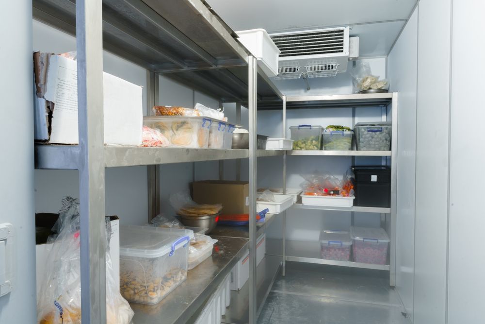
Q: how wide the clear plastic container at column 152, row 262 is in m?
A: 0.29
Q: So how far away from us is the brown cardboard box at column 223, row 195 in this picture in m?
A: 2.47
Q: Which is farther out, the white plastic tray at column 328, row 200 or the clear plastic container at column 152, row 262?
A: white plastic tray
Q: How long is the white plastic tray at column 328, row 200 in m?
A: 0.43
